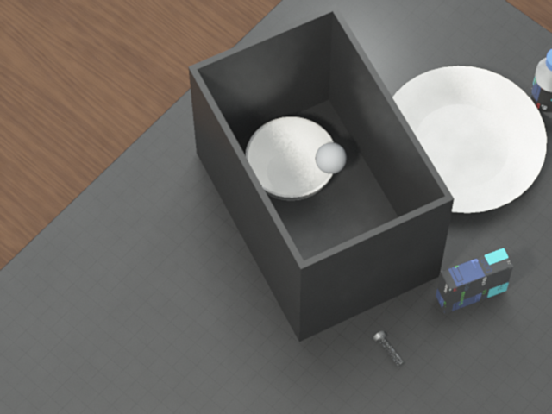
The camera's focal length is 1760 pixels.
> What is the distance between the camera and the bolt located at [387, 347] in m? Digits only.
2.19
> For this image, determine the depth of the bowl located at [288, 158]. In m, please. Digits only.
2.31
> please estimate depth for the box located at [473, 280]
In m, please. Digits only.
2.15
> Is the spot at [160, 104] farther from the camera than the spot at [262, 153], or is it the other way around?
spot at [160, 104]
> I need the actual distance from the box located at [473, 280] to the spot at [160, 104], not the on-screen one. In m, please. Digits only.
1.26
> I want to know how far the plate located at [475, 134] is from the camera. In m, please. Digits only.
2.33
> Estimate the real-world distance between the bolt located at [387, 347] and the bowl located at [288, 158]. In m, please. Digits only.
0.29
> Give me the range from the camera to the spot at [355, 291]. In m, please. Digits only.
2.14
